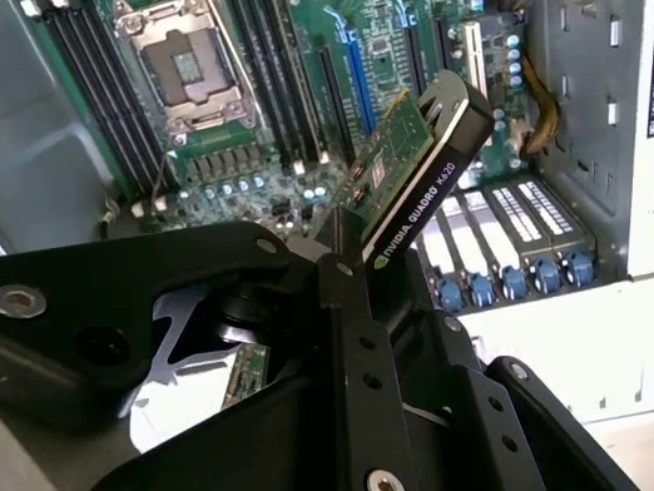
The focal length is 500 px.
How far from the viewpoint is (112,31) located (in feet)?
1.15

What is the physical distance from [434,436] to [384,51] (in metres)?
0.32

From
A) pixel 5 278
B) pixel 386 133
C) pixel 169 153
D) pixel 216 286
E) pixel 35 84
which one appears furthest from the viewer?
pixel 169 153

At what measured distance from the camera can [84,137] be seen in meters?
0.38

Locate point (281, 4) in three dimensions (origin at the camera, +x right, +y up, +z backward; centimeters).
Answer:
(-3.0, 16.0, -33.6)

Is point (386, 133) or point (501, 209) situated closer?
point (386, 133)

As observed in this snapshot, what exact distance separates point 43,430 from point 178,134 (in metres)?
0.34

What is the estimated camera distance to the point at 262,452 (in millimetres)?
68

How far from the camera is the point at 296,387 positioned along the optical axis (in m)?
0.08

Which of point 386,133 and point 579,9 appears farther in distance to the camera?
point 579,9

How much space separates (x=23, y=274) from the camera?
73 mm

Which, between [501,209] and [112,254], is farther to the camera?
[501,209]

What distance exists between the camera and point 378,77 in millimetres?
359

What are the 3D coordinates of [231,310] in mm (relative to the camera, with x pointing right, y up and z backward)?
(-20, -13, -103)

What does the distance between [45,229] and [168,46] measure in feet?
0.49

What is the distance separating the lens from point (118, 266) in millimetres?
83

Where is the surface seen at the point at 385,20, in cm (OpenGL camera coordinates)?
(4.0, 15.3, -34.1)

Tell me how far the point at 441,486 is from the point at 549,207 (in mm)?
309

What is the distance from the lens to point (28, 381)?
0.06m

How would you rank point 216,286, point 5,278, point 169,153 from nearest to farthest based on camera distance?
point 5,278
point 216,286
point 169,153

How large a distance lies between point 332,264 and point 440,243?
0.24 m

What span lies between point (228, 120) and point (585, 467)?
33.9 cm

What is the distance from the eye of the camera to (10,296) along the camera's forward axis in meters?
0.07
